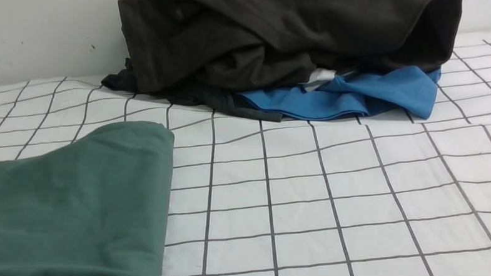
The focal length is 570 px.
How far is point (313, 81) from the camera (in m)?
0.59
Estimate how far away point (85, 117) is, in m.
0.63
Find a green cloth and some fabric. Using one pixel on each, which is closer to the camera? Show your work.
Green cloth: at (5, 251), depth ≈ 37.8 cm
Fabric: at (366, 94), depth ≈ 55.1 cm
Comparison: 37.8 < 55.1
Answer: green cloth
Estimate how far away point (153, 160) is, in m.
0.47
